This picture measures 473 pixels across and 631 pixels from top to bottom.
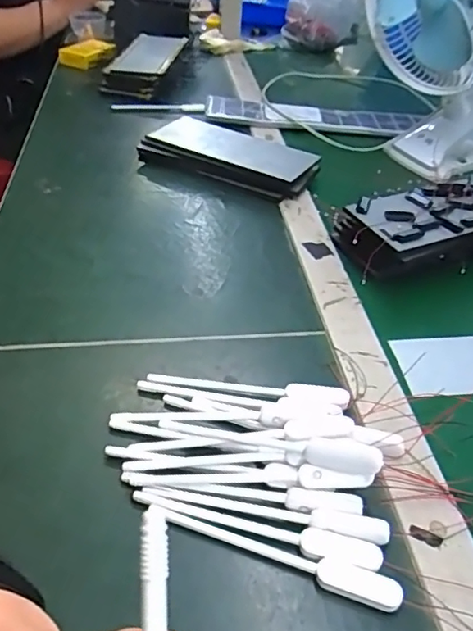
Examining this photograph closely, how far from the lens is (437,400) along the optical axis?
416 millimetres

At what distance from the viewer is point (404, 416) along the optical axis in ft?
1.254

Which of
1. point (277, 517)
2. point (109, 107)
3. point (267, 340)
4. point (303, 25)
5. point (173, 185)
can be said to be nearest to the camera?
point (277, 517)

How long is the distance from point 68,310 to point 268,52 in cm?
81.0

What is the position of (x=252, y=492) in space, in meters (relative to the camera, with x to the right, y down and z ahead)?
(0.010, 0.107, 0.341)

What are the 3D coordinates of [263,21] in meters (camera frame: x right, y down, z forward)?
(0.057, -0.627, 1.156)

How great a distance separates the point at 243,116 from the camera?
2.500ft

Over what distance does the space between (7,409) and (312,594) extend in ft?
0.746

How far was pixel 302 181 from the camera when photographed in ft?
2.022

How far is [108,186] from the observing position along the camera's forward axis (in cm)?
61.8

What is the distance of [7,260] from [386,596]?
1.358 ft

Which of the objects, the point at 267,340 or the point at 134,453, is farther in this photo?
the point at 267,340

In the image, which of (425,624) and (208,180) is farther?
(208,180)

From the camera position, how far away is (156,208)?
1.954ft

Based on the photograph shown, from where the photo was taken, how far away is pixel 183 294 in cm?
49.0

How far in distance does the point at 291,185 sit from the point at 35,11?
82.1 centimetres

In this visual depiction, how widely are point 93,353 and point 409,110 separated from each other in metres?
0.641

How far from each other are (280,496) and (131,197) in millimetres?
385

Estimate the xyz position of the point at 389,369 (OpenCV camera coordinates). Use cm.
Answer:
(11.9, 4.2, 43.2)

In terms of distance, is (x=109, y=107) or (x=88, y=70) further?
(x=88, y=70)

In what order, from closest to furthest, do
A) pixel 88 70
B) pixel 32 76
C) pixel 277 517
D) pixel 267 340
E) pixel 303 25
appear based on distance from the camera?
1. pixel 277 517
2. pixel 267 340
3. pixel 88 70
4. pixel 303 25
5. pixel 32 76

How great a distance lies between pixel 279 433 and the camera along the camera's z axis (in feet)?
1.188

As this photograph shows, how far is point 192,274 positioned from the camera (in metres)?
0.510
